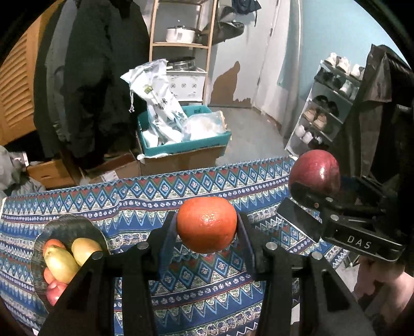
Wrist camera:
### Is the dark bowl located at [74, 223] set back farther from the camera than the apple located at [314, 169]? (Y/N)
Y

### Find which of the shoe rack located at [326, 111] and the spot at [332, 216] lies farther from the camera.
the shoe rack located at [326, 111]

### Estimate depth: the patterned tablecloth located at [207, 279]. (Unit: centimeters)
25.6 centimeters

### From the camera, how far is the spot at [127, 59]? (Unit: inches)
16.7 inches

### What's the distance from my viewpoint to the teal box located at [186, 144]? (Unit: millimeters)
565 millimeters

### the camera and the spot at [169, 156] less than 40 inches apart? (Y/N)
Y

